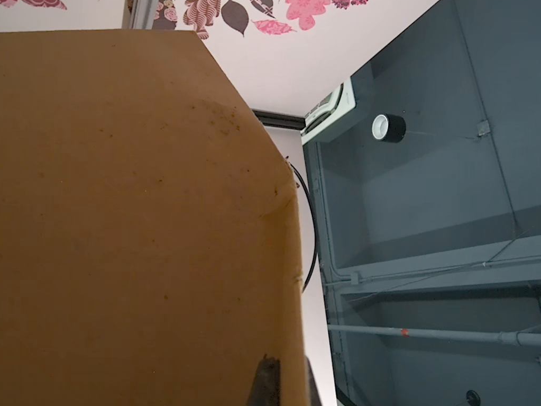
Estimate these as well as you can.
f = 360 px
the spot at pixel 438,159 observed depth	2.96 m
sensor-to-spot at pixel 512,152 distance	2.43 m
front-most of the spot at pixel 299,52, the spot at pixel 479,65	The spot at pixel 299,52
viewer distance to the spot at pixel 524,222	2.38 m
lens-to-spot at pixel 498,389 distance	2.53 m
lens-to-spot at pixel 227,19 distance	0.68 m
